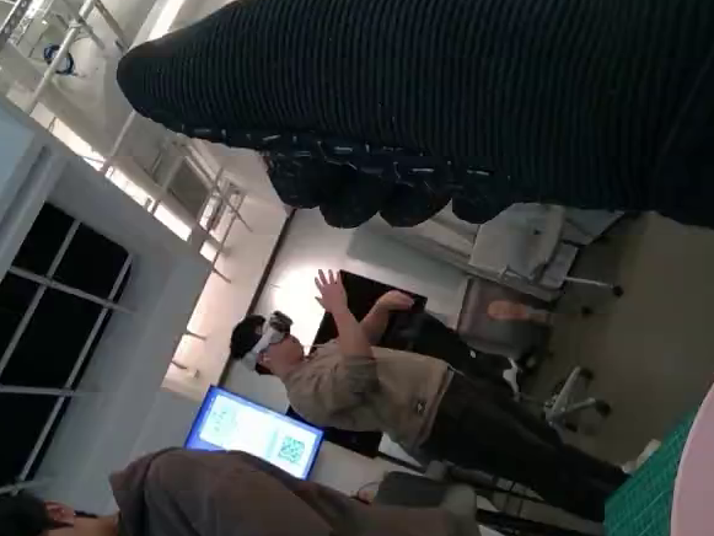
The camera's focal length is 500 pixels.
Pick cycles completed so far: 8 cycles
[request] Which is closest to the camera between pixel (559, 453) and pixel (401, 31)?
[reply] pixel (401, 31)
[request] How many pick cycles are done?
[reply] 8 cycles
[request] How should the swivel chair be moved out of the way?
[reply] Roll it gently on its casters.
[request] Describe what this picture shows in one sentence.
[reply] A tilted view of an indoor workspace where someone in a headset holds their hands up near a lit screen, with another person in the foreground and a dark ribbed object across the top.
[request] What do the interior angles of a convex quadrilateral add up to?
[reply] They add up to 360 degrees.
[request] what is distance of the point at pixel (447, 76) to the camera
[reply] about 3.1 inches
